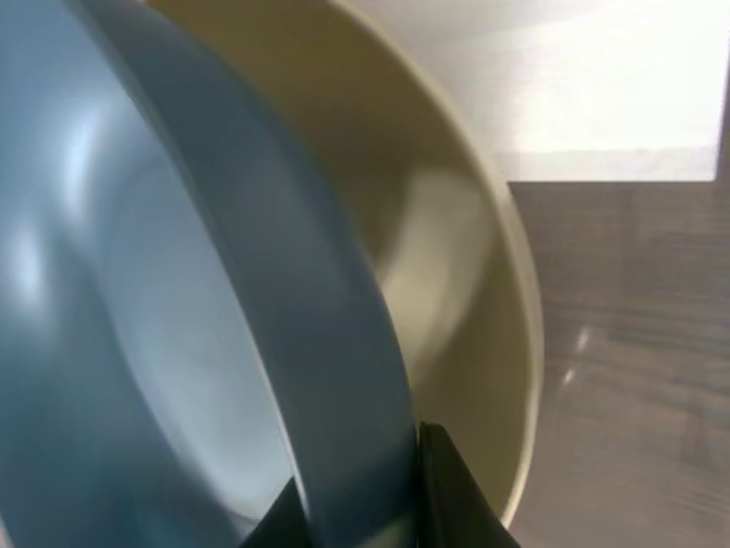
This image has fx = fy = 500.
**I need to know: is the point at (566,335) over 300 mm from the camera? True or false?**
false

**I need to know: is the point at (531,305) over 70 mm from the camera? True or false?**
true

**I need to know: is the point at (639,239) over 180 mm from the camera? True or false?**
false

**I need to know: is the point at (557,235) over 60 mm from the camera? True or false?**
true

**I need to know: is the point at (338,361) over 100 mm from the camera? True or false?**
false

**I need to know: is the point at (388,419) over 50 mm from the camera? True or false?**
true

